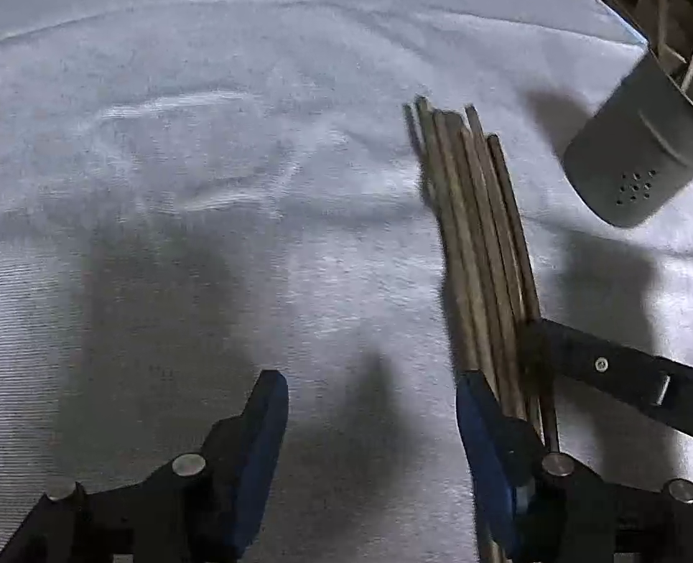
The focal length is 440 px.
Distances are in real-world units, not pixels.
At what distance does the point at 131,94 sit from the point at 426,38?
21.0 centimetres

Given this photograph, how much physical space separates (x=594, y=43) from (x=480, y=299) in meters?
0.407

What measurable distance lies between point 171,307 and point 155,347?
0.017 metres

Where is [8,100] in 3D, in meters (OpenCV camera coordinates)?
(-0.197, -0.102, 0.184)

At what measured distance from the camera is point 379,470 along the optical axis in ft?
0.505

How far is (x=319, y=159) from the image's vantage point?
210 millimetres

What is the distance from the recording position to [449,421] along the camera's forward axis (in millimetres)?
169

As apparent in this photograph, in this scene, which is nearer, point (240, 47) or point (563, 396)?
point (563, 396)

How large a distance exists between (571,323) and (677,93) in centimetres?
13.7

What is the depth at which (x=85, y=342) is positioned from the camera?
0.482ft

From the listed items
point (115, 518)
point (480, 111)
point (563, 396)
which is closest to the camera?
point (115, 518)

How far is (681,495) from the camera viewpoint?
0.061m

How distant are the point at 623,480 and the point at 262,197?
22.3 cm

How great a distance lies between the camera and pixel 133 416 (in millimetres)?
141

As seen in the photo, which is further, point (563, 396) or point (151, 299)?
point (563, 396)

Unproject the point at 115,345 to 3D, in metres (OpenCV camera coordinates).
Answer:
(-0.087, 0.024, 0.150)

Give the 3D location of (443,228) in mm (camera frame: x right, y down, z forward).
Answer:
(45, -25, 203)

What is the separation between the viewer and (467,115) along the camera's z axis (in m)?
0.246

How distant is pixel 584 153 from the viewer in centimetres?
24.4

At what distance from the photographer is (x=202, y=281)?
16.9cm

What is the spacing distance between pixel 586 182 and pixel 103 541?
0.953ft

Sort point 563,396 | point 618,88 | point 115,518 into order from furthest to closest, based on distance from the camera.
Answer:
point 618,88
point 563,396
point 115,518

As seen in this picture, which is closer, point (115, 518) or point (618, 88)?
point (115, 518)
